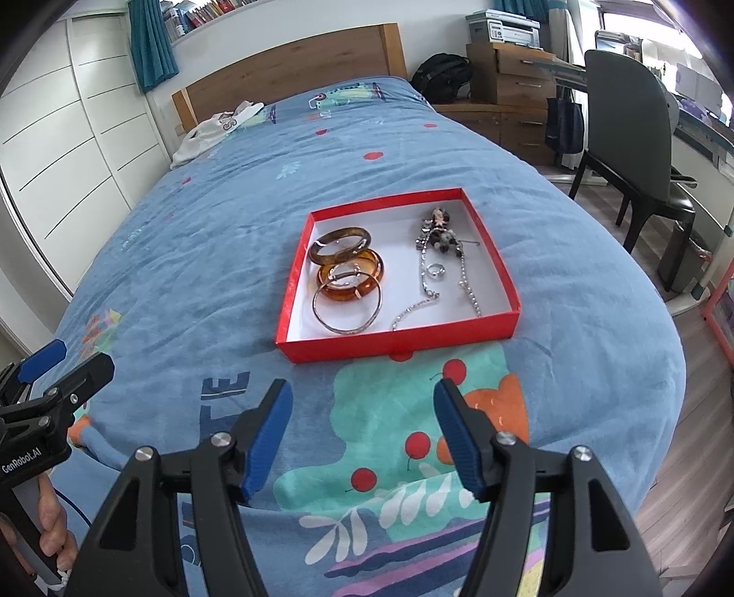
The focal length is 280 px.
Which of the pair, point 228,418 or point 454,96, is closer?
point 228,418

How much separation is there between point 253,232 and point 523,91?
1.779 m

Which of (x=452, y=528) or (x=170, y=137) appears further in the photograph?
(x=170, y=137)

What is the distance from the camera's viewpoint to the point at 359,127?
75.1 cm

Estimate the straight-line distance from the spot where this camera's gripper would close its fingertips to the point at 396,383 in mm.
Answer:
97

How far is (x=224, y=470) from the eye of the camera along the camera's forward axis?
63 millimetres

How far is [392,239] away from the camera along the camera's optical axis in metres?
0.340

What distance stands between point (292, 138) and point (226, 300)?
75.4 centimetres

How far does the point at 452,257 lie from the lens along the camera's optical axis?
299mm

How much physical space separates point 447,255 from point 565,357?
170 millimetres

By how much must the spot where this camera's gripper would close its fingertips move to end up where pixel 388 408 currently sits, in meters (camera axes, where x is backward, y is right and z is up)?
(-0.082, 0.019, -0.041)

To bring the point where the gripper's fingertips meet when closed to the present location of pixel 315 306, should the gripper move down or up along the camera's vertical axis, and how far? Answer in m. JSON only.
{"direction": "up", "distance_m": 0.039}

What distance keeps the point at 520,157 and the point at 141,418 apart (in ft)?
6.898

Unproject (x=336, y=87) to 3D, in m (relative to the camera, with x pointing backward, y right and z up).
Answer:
(-1.168, -0.140, 1.190)

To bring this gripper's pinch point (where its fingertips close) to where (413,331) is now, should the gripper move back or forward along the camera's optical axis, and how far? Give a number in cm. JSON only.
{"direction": "forward", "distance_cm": 8.3}

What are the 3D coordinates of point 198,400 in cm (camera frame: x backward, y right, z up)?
(-24.6, -17.0, -9.5)

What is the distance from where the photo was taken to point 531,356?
202 millimetres

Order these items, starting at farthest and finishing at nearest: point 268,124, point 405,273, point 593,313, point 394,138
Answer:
1. point 268,124
2. point 394,138
3. point 405,273
4. point 593,313

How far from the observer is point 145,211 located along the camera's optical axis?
2.484ft

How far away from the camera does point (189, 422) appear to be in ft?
0.763

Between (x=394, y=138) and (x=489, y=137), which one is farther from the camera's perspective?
(x=489, y=137)

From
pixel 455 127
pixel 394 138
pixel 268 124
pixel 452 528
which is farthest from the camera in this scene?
pixel 268 124

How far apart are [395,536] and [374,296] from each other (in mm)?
219

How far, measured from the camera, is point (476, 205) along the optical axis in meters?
0.347

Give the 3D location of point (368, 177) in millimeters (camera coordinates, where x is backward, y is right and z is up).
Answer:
(-469, 9, 237)

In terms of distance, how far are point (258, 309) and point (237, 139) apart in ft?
4.086

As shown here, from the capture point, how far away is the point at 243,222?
1.473 feet
